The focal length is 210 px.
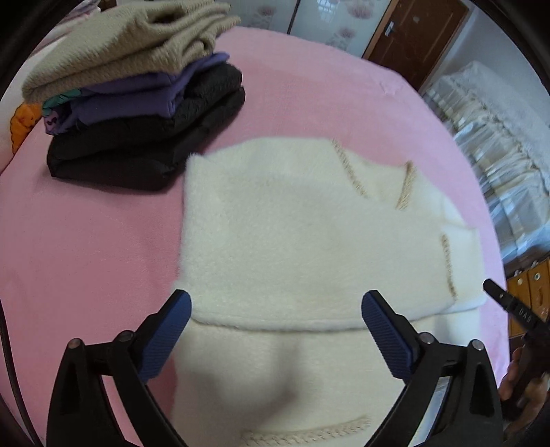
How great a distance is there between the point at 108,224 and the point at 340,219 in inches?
11.74

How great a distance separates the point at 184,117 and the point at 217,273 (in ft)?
0.63

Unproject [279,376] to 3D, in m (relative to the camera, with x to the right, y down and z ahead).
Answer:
(0.005, 0.137, 0.170)

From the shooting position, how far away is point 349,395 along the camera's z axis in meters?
0.17

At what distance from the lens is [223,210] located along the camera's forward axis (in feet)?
0.75

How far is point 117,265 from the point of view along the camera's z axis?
0.612 feet

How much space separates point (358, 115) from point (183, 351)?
554mm

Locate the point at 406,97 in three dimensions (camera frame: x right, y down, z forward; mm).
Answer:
(594, -614, 664)

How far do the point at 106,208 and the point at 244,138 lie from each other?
22.8 cm

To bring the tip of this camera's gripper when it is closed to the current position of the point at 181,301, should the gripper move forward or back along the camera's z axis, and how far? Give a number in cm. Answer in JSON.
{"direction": "back", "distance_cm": 3.7}

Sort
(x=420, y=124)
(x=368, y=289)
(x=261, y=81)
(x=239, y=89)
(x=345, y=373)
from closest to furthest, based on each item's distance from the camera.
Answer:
(x=345, y=373) < (x=368, y=289) < (x=239, y=89) < (x=261, y=81) < (x=420, y=124)

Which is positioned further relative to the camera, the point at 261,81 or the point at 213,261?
the point at 261,81

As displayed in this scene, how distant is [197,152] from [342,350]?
31.3 centimetres

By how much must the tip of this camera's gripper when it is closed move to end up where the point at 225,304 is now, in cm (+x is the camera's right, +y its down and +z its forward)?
(-4.5, 3.1, 5.4)

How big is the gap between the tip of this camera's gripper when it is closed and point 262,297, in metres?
0.07

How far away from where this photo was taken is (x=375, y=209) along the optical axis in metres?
0.29

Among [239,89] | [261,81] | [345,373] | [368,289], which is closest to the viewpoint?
[345,373]

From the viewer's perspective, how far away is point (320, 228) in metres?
0.25

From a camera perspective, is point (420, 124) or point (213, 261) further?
point (420, 124)

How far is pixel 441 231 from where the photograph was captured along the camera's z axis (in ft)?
1.02

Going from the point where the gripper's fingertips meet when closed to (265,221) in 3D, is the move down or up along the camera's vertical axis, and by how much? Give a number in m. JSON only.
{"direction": "up", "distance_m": 0.048}

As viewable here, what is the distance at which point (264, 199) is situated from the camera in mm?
247

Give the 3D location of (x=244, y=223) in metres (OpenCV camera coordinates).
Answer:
(-0.032, -0.011, 0.228)

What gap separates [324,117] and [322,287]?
34.1 centimetres

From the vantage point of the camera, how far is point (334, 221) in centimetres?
26.2

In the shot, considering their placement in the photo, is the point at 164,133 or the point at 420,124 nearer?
the point at 164,133

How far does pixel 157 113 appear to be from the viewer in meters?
0.18
